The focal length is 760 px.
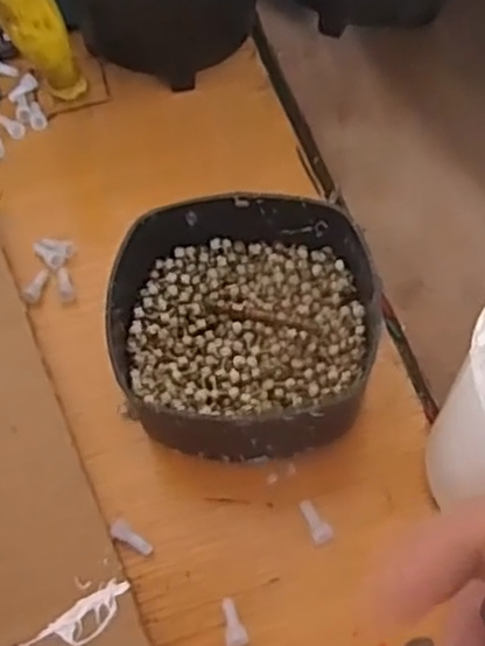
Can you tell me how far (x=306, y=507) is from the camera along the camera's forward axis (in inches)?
13.19

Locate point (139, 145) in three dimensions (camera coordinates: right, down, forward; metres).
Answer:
(-0.062, -0.106, 0.478)

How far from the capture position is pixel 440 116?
1.565 ft

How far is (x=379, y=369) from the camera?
36.8 centimetres

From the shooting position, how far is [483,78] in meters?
0.489

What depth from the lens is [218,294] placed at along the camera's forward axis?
379 millimetres

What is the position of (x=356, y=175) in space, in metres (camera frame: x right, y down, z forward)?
(0.067, -0.085, 0.453)

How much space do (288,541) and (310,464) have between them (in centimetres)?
3.8

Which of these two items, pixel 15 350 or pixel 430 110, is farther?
pixel 430 110

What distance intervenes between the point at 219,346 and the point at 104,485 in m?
0.085

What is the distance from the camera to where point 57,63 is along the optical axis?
45.8 cm

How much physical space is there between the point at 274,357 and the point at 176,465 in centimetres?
6.9

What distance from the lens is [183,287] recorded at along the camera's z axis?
0.383m

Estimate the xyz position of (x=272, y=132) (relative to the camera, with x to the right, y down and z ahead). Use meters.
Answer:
(0.018, -0.112, 0.468)

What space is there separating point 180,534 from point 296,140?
0.243 meters

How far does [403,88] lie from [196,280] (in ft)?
0.682

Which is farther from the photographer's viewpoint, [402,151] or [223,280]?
[402,151]

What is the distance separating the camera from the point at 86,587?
1.050 feet

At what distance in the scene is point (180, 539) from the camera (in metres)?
0.338
